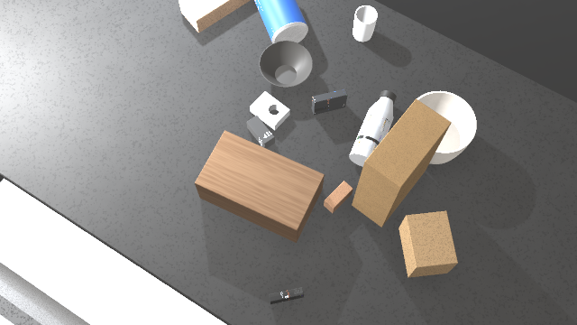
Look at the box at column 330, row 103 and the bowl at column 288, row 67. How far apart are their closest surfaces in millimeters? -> ~37 millimeters
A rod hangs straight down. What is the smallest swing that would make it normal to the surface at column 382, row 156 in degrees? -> ~0°
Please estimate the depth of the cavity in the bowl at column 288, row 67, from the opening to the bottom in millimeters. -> ~40 millimeters
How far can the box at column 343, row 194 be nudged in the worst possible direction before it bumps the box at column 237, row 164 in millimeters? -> ~14 millimeters
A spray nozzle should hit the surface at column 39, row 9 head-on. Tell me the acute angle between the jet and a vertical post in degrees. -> ~0°
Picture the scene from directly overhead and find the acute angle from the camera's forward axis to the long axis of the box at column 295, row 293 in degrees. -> ~77°
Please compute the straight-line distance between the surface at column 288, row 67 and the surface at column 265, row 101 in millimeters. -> ~96 millimeters
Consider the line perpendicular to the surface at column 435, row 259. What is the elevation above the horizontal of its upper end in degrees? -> ~90°
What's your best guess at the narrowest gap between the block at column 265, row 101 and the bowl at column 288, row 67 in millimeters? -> ~18 millimeters
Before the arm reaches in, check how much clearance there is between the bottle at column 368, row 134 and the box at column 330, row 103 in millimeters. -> ~44 millimeters
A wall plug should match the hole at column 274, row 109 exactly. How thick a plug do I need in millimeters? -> ~21 millimeters
